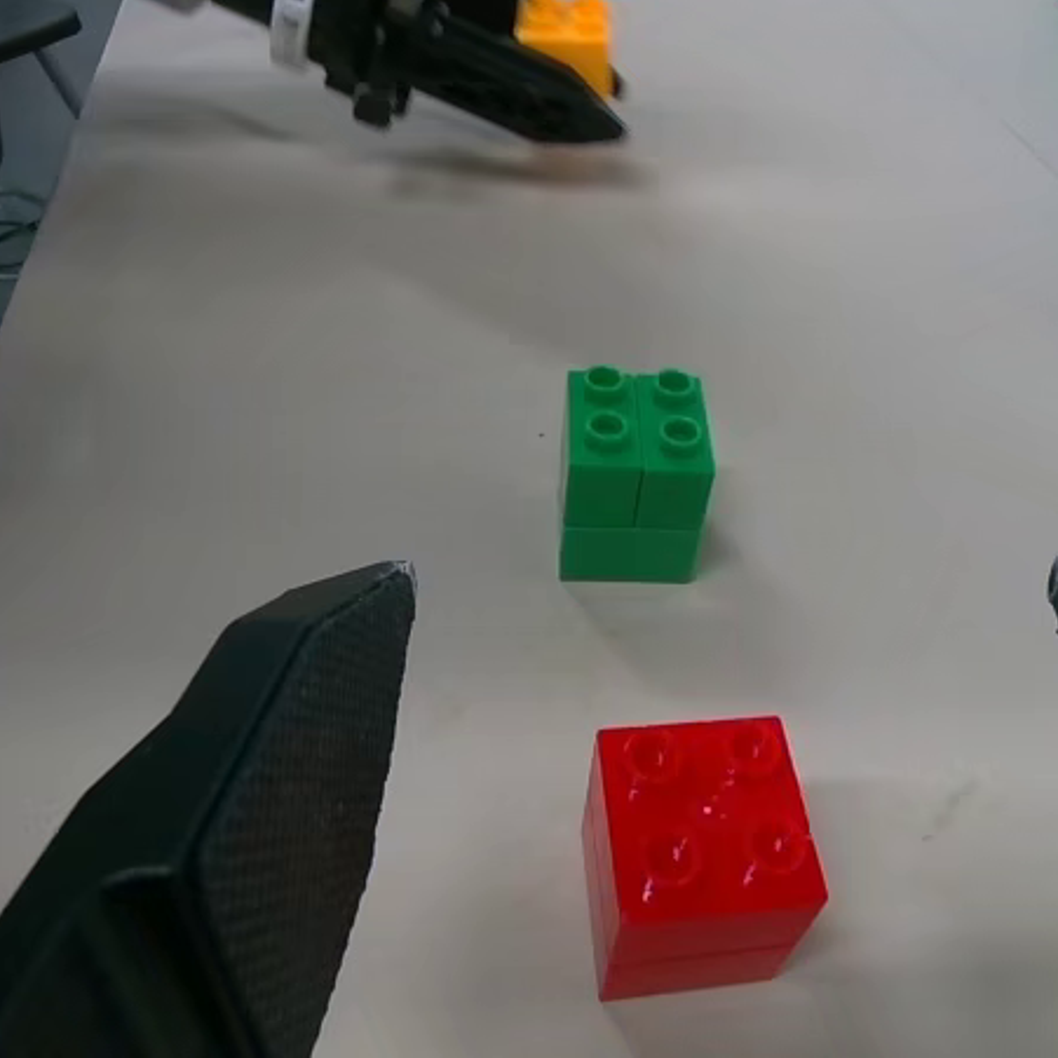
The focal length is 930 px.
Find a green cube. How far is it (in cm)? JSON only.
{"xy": [672, 402], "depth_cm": 20.0}
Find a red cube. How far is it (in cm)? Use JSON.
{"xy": [702, 864], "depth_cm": 13.3}
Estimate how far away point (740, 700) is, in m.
0.19
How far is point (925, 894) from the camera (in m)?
0.17
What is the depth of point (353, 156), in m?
0.31
